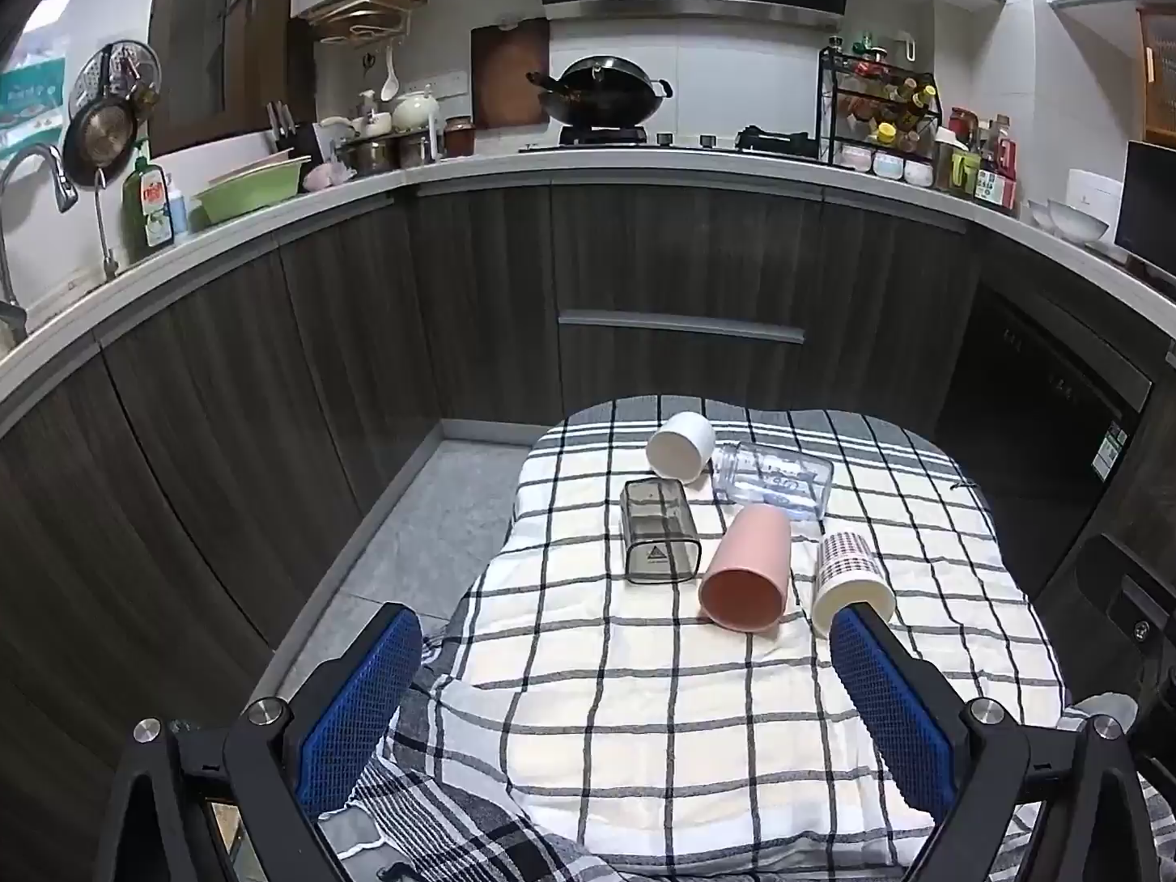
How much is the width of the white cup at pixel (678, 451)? 3.2 inches
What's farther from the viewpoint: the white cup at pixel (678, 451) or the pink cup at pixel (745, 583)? the white cup
